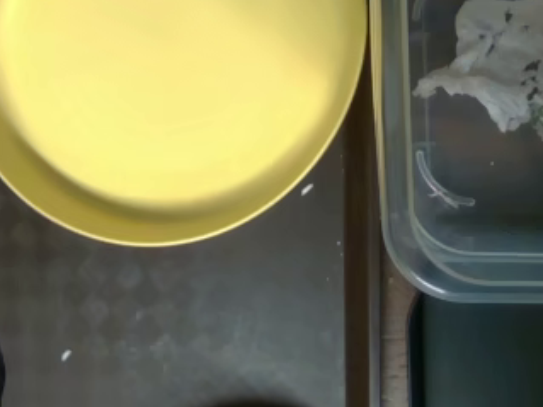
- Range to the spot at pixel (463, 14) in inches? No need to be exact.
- About 9 inches
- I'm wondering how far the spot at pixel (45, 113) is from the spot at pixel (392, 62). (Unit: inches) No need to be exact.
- About 7 inches
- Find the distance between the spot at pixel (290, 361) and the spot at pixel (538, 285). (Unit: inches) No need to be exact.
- About 5 inches
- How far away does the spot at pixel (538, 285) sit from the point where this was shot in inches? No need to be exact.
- About 5 inches
